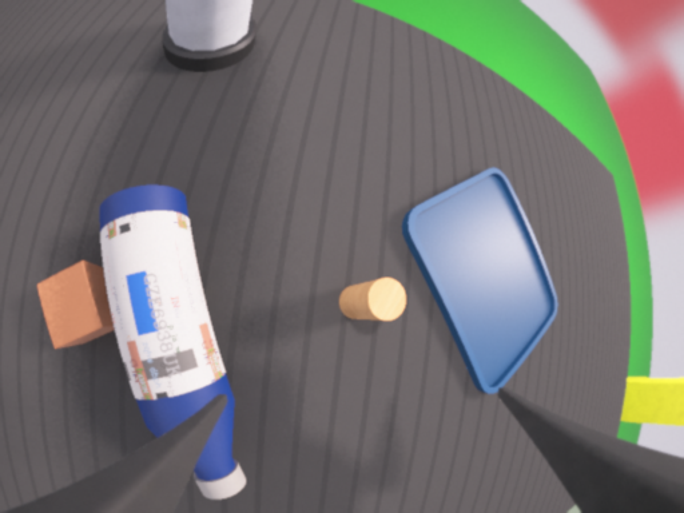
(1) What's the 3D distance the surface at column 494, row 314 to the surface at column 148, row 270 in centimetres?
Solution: Approx. 28 cm.
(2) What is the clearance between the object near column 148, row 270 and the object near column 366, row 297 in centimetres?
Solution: Approx. 9 cm.
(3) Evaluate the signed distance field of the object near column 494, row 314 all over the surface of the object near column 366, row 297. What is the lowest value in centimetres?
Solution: Approx. 5 cm.
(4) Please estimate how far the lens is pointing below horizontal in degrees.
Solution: Approx. 68 deg.
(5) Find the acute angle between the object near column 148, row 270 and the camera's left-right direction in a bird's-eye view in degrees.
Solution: Approx. 74 deg.
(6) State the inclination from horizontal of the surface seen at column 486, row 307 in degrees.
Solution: Approx. 0 deg.
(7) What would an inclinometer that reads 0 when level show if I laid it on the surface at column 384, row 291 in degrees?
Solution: Approx. 0 deg.
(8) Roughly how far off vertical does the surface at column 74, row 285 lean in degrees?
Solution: Approx. 90 deg.
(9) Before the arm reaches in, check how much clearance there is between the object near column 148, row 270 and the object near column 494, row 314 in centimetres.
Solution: Approx. 16 cm.
